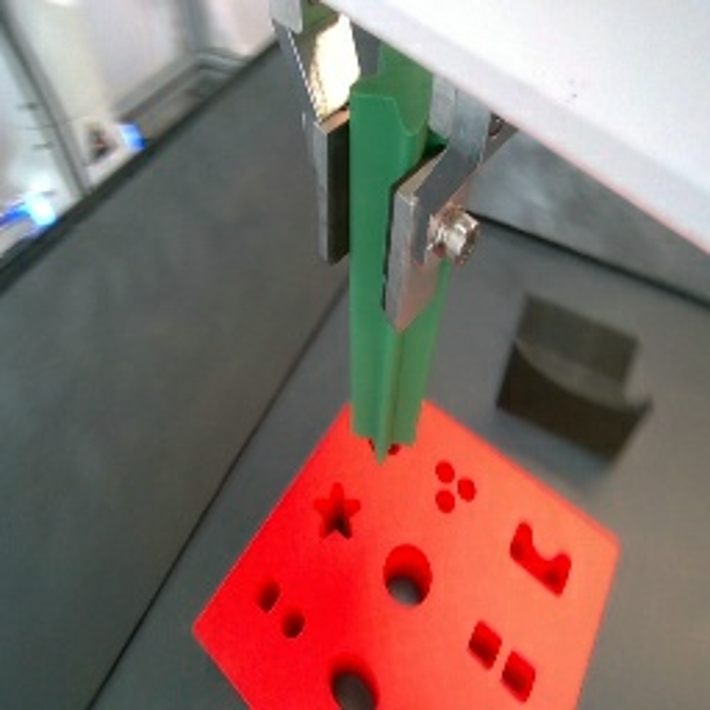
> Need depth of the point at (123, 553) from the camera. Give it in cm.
35.0
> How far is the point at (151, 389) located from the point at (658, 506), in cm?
46.6
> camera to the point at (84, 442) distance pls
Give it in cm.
34.0
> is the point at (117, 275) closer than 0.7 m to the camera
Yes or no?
Yes.
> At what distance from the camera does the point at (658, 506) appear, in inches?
15.6
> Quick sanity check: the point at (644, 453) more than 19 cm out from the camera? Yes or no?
Yes.
